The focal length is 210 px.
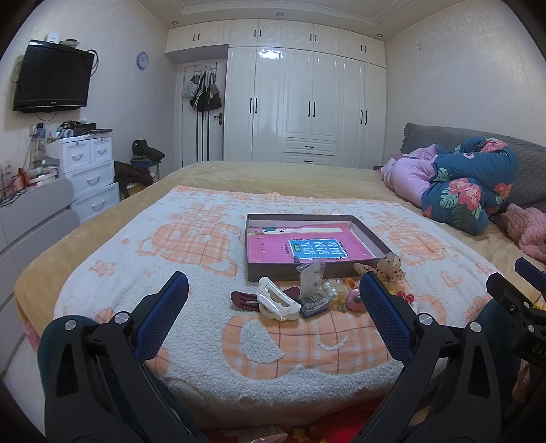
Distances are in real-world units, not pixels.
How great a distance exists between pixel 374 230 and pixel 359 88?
2.852 m

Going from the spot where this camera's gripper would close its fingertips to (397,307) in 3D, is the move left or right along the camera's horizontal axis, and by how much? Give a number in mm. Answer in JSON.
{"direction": "right", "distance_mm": 55}

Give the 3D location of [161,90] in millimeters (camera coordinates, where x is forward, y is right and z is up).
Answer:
(2388, -1645, 1883)

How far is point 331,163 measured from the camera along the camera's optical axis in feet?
9.431

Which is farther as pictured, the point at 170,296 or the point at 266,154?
the point at 266,154

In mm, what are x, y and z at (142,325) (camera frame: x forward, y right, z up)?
(61, -50, -42)

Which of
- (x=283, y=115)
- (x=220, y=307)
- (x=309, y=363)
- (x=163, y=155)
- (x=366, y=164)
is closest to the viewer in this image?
(x=309, y=363)

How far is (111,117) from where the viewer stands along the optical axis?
4.888 feet

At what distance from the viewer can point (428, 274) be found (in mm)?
353

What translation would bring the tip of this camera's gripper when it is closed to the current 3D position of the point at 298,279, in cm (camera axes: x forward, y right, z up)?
(23.2, 4.5, -7.6)

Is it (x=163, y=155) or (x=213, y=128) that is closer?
(x=163, y=155)

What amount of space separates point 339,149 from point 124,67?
299.9 centimetres

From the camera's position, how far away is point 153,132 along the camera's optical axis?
2.424 m

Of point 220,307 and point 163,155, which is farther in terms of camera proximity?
point 163,155

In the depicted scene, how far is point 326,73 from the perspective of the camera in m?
2.384

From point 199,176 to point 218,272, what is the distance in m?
0.931

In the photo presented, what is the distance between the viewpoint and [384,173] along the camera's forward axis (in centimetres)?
143.6

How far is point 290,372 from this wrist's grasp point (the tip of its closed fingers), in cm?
16.8

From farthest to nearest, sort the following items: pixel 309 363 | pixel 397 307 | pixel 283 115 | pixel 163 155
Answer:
pixel 283 115 > pixel 163 155 > pixel 309 363 > pixel 397 307

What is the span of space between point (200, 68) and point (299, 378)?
151.50 inches

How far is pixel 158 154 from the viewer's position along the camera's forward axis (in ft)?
7.057

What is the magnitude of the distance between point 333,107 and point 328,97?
6.55 inches

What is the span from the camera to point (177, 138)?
313.6cm

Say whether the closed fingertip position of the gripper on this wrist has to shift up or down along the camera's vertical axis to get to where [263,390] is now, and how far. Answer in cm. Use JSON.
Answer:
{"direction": "down", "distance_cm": 16.4}

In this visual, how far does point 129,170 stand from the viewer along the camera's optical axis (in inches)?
57.98

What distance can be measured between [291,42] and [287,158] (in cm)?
176.6

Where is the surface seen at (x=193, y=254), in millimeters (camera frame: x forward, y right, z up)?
(418, -168, -78)
